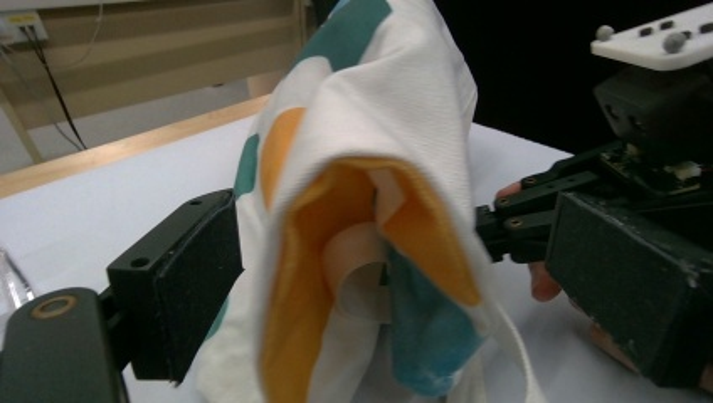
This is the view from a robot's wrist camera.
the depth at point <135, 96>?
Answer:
1.426m
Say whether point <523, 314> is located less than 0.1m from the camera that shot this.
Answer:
no
